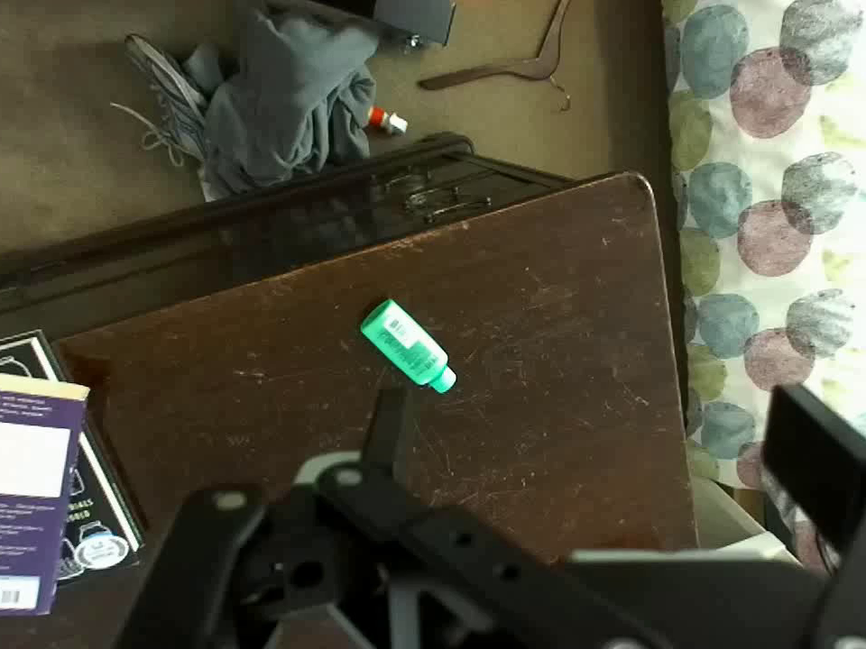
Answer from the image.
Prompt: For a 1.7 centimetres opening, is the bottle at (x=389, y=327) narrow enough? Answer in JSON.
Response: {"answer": false}

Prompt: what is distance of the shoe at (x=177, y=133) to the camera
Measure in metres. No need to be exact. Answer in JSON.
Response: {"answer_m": 1.17}

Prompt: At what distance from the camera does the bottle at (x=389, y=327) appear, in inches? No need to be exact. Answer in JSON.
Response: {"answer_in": 22}

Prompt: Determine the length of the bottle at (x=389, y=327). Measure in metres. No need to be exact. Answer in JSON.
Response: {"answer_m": 0.10}

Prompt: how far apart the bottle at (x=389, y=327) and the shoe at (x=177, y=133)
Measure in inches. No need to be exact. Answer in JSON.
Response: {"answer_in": 32}

